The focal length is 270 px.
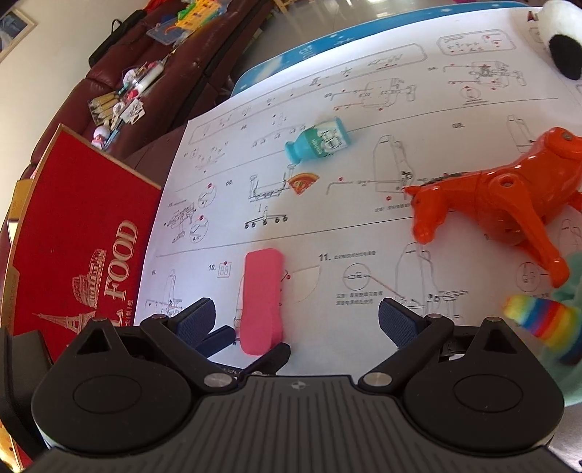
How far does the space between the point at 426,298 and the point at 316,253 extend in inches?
3.87

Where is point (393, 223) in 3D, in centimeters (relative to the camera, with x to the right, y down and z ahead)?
(7.5, -0.9, 20.5)

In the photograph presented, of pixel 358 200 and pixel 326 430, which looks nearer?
pixel 326 430

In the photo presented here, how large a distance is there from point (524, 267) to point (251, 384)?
0.616ft

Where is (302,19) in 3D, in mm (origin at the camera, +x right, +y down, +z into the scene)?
(31, -1686, 1642)

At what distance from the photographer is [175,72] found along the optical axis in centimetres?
116.9

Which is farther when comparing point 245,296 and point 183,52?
point 183,52

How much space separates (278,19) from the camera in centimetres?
187.3

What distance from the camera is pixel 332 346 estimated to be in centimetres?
19.2

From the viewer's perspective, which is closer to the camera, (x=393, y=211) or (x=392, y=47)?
(x=393, y=211)

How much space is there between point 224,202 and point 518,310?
0.31 metres

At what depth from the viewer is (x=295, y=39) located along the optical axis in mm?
1518

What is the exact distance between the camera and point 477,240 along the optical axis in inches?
6.52

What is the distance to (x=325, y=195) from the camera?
24.9cm

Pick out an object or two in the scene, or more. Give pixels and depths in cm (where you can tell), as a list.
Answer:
- glossy orange plastic horse [502,197]: 11.8 cm
- rainbow-striped horn [546,324]
- white label [317,144]: 24.6 cm

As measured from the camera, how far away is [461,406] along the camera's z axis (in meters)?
0.04

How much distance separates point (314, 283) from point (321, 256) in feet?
0.08

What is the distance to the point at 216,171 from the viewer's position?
358mm
